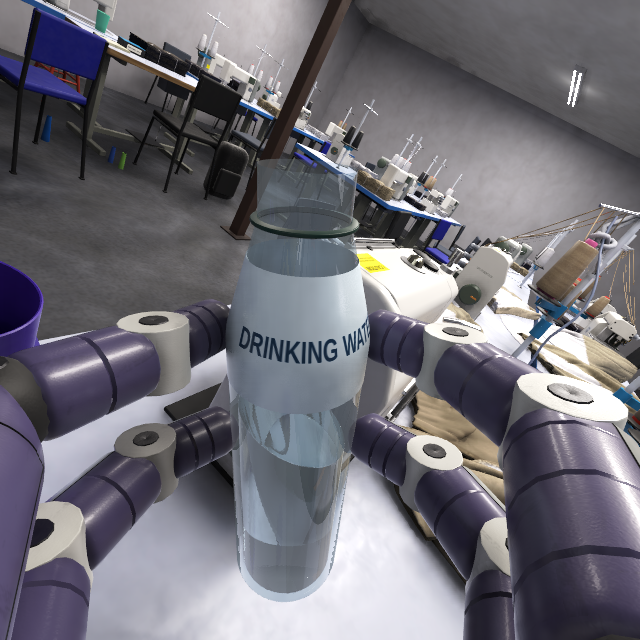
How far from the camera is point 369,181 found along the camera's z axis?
351.7 cm

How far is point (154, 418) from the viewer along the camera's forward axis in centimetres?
43.4

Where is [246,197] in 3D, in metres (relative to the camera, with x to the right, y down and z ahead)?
(-0.572, -0.953, 2.993)

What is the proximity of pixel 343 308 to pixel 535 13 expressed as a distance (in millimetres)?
5592

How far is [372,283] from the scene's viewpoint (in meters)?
0.30

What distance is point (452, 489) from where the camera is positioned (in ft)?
0.51

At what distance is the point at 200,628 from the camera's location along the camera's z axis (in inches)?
11.85

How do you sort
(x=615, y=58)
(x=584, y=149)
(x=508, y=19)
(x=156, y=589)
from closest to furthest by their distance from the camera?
(x=156, y=589) < (x=615, y=58) < (x=508, y=19) < (x=584, y=149)

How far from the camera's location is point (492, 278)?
1.37 meters

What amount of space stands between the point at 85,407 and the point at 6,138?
331.2 cm

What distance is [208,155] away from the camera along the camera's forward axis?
15.909 ft

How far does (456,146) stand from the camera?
756.3cm

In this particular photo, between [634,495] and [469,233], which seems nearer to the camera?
[634,495]

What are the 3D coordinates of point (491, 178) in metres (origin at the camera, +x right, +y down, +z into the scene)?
(3.279, -2.706, 7.357)

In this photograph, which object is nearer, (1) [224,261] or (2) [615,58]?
(1) [224,261]

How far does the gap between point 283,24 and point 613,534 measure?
8171 millimetres

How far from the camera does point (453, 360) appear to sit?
0.14m

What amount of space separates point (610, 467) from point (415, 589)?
1.442ft

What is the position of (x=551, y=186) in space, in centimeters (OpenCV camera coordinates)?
(415.9, -239.8, 691.2)

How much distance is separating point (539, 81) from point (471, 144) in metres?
1.75

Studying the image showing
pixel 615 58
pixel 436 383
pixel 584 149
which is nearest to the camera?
pixel 436 383

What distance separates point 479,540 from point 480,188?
8.38m

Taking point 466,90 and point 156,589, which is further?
point 466,90
